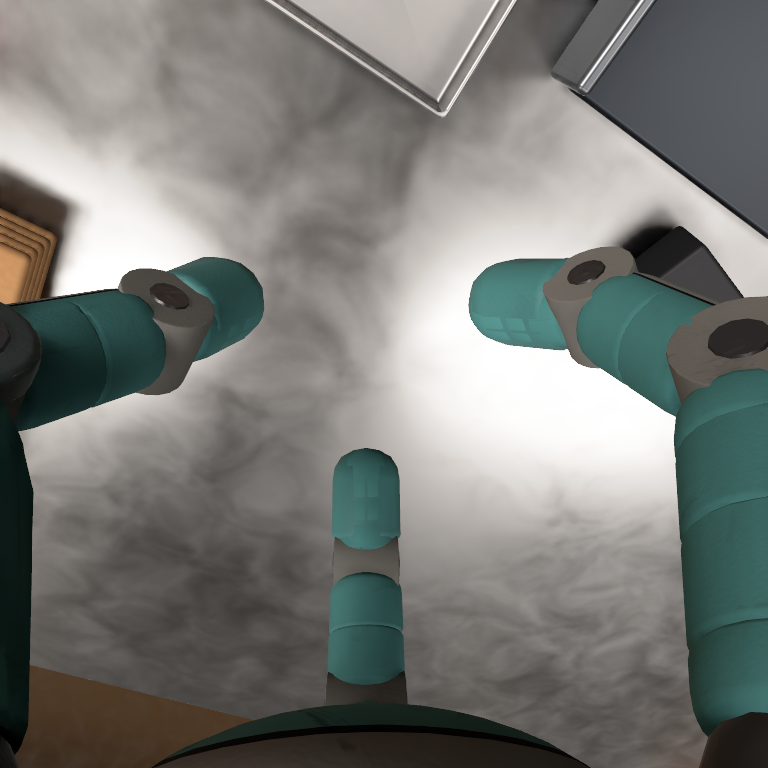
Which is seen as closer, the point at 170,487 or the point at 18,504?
the point at 18,504

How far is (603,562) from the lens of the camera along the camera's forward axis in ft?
1.814

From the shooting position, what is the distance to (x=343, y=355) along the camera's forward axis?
0.411 m

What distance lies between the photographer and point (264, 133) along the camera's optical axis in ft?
1.065

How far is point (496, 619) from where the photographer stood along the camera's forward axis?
1.979 ft

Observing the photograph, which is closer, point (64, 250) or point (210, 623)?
point (64, 250)

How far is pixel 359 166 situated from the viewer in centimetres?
33.6

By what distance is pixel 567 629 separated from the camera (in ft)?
2.024

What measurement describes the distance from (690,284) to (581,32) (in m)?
0.154

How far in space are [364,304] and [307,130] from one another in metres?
0.113

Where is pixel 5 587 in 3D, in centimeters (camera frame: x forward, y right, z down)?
(6.6, -4.3, 2.3)

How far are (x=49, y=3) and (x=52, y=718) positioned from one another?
6.960 feet

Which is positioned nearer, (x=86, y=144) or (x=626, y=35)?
(x=626, y=35)

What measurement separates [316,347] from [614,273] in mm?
301

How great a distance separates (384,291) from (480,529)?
0.251 m

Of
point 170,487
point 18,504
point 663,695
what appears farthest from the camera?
point 663,695

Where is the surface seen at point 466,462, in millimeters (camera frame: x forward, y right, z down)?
(473, 67, 64)

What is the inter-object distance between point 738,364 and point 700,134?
0.978 feet

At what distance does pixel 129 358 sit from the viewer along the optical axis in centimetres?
10.8

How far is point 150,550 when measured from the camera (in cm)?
52.7

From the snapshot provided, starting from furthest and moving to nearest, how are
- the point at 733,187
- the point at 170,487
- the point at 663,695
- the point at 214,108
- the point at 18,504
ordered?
the point at 663,695 > the point at 170,487 > the point at 733,187 > the point at 214,108 > the point at 18,504

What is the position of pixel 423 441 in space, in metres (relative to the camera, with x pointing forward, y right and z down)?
(0.459, 0.031, 0.045)

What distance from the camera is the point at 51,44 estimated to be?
29.8cm
